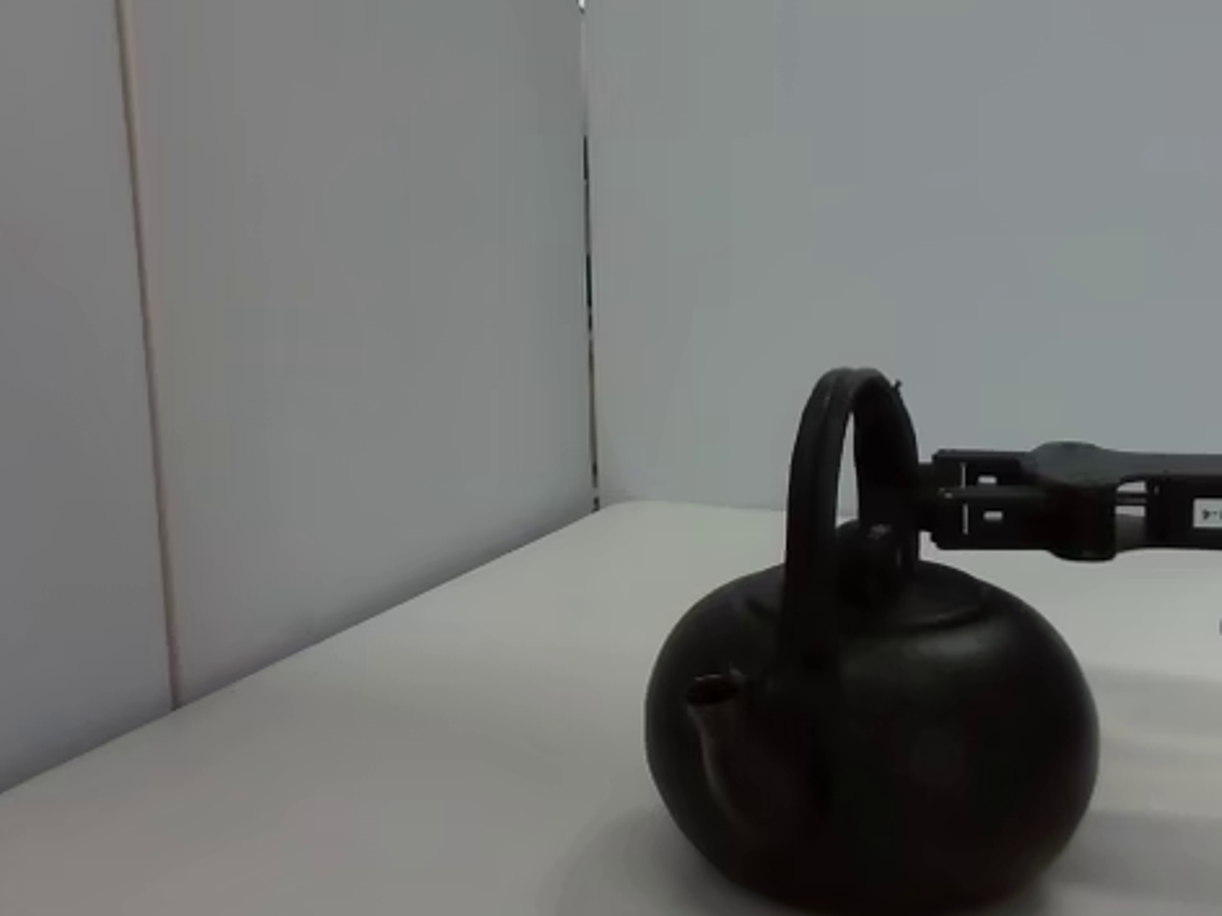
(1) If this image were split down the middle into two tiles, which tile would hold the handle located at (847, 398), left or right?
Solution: Right
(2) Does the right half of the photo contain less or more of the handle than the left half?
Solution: More
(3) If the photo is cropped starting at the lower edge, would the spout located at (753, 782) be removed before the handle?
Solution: Yes
